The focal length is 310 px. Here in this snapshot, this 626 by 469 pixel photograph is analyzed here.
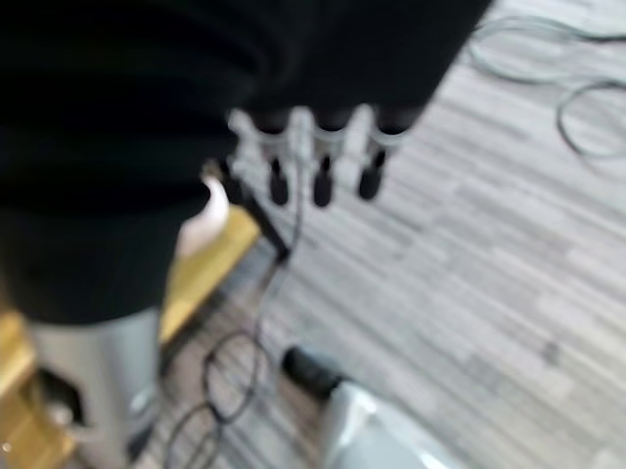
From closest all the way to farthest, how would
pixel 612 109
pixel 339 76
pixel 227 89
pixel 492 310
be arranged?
pixel 227 89
pixel 339 76
pixel 492 310
pixel 612 109

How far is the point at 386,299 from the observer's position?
0.592 metres

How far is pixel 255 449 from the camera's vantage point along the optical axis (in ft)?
1.764

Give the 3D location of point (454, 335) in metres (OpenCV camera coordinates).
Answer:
(0.275, 0.153, 0.549)

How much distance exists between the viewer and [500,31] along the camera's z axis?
78.1 cm

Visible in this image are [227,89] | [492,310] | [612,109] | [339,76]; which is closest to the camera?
[227,89]

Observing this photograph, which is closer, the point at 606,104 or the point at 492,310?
the point at 492,310

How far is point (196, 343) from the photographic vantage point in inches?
24.75

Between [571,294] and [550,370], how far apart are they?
142mm

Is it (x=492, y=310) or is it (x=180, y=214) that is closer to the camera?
(x=180, y=214)

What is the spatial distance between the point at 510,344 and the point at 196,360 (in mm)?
576

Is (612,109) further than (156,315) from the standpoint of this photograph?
Yes

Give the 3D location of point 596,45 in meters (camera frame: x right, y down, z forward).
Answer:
(0.707, -0.487, 0.715)

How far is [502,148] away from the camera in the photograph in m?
0.663

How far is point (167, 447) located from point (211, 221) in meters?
0.499

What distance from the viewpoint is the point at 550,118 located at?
66.8 cm

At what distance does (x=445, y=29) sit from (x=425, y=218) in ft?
2.019

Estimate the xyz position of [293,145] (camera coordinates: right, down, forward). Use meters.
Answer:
(-0.013, -0.262, 0.770)

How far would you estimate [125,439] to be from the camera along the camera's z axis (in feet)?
0.249

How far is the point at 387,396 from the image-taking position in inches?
20.90

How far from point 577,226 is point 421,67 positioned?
2.311 feet

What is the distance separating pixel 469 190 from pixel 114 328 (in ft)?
2.340

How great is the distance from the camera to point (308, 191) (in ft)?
2.339
